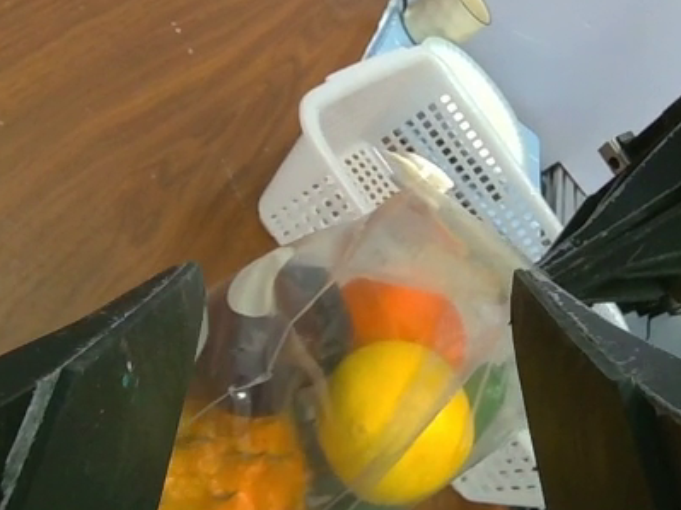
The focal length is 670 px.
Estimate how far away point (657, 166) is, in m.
0.245
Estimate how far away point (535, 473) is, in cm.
41.4
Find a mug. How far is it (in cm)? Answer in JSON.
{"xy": [451, 11], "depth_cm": 83.6}
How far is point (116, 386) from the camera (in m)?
0.101
